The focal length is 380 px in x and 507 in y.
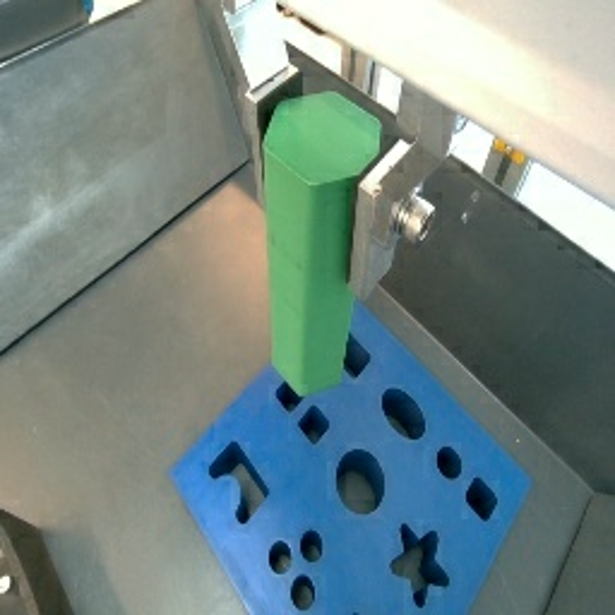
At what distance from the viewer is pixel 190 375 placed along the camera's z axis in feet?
1.400

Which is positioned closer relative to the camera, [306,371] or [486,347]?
[306,371]

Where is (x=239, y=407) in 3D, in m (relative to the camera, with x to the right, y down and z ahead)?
(-0.059, 0.072, 0.360)

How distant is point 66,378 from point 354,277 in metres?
0.412

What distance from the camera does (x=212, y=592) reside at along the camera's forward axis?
33.3 centimetres

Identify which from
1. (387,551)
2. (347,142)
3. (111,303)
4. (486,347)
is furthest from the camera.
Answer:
(111,303)

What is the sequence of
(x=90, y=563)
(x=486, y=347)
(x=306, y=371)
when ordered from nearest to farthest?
(x=306, y=371) < (x=90, y=563) < (x=486, y=347)

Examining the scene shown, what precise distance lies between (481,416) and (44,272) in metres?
0.521

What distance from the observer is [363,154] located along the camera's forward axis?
0.117 metres

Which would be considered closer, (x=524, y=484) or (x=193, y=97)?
(x=524, y=484)

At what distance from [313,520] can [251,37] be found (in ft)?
0.920

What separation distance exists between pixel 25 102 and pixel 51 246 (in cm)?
12.0

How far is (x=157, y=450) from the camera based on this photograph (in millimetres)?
388

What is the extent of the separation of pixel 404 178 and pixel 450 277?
312 mm

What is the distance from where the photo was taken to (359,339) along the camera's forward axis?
1.298 ft

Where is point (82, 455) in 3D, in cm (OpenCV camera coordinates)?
(-22.4, 11.4, 38.3)

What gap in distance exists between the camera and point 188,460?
33.6 centimetres

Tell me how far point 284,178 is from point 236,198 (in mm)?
459

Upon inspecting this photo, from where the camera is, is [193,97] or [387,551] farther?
[193,97]

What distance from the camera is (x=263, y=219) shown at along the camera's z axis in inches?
21.26

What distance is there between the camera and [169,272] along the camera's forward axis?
0.492 meters

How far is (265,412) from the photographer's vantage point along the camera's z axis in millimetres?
358

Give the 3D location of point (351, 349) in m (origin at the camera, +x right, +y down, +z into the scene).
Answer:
(0.056, 0.035, 0.409)
